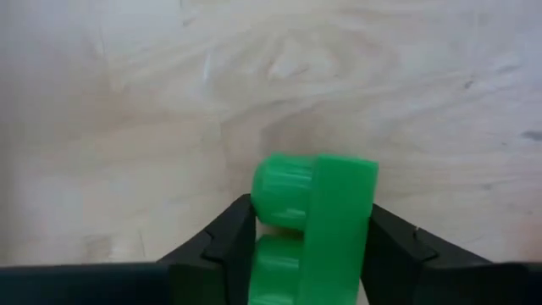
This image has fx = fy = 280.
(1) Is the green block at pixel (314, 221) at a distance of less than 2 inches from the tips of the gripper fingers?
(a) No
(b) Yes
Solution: b
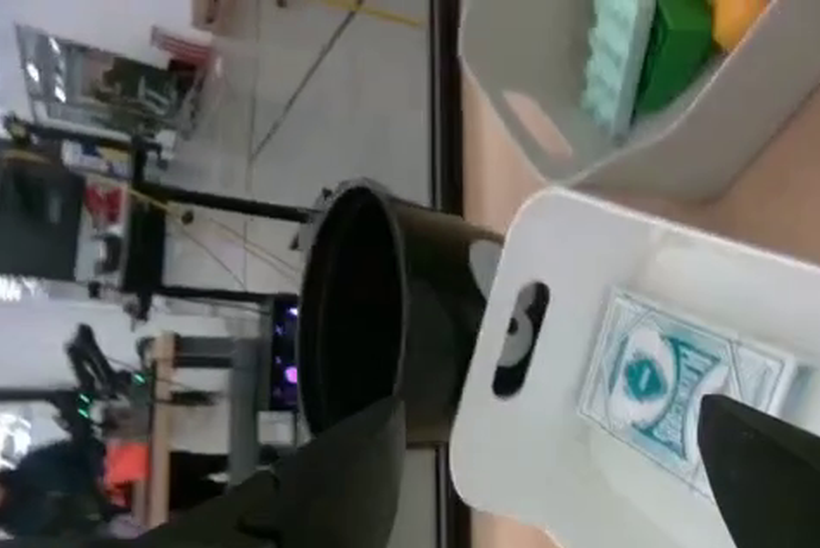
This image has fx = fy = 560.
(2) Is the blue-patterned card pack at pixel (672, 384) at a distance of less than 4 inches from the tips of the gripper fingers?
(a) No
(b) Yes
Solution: a
